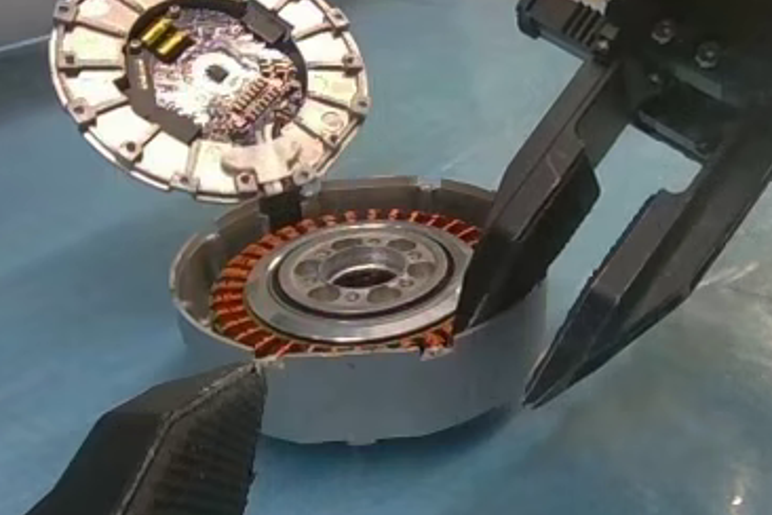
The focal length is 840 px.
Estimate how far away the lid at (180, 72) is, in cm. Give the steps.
Actual size ~ 8.9 cm
Opposite edges: (51, 72), (363, 72)
Size in the image = 363 - 51 = 312 px
Distance from the camera = focal length * actual size / size in the image = 840 * 8.9 / 312 = 24.0 cm
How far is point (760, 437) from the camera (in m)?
0.209
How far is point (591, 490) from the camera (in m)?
0.196
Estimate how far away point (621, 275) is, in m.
0.169
